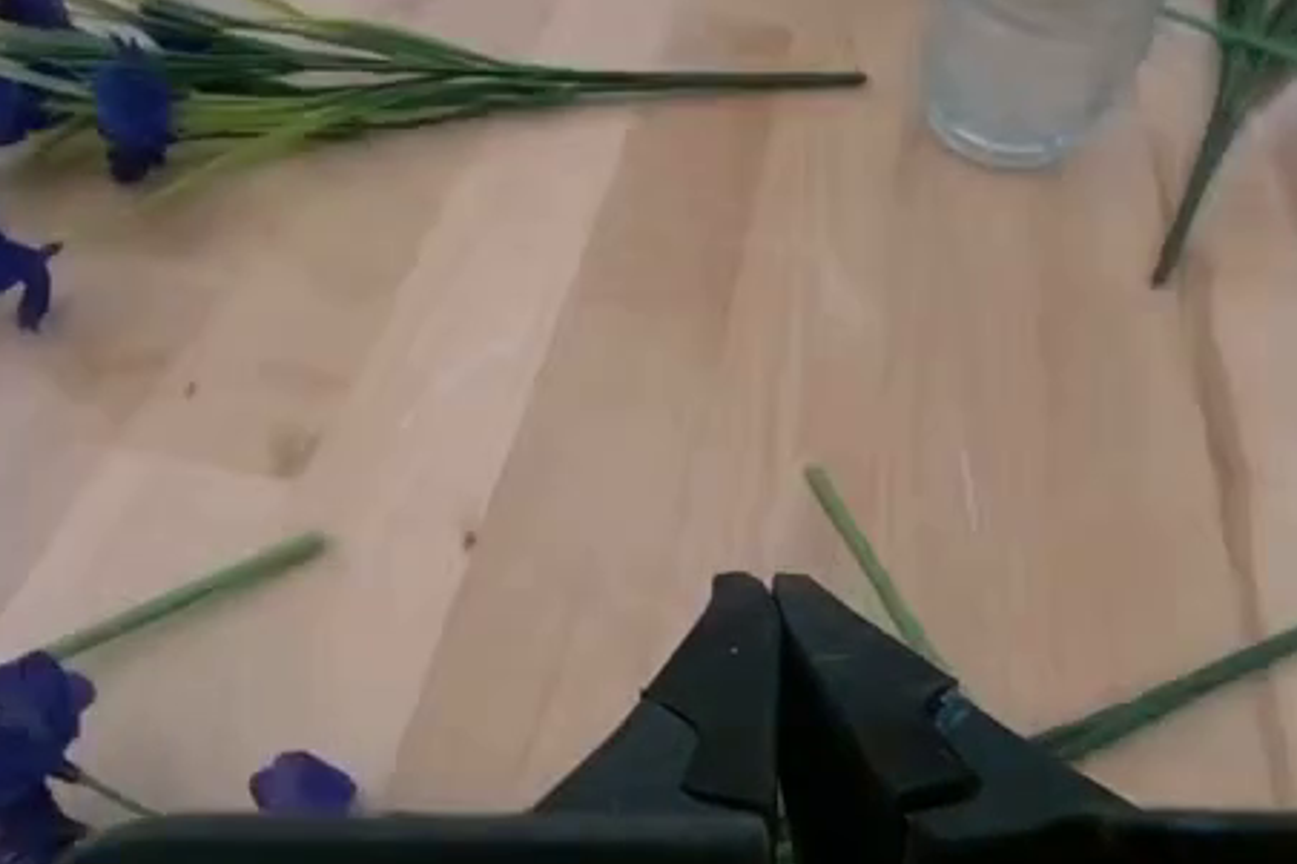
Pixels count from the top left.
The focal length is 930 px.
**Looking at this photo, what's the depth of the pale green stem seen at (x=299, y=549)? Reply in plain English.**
From the viewpoint of this photo, the pale green stem seen at (x=299, y=549) is 21.3 cm away.

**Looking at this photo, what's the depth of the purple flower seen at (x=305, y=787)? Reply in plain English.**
From the viewpoint of this photo, the purple flower seen at (x=305, y=787) is 17.4 cm away.

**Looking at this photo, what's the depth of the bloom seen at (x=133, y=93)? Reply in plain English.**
From the viewpoint of this photo, the bloom seen at (x=133, y=93) is 26.3 cm away.

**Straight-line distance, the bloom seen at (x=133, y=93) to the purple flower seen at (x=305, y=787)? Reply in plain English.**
The straight-line distance between the bloom seen at (x=133, y=93) and the purple flower seen at (x=305, y=787) is 20.8 cm.

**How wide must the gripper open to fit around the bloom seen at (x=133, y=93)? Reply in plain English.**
The bloom seen at (x=133, y=93) is approximately 1.9 cm in width.

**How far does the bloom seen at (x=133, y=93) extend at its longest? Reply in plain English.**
Tip to tip, the bloom seen at (x=133, y=93) measures about 3.7 cm.

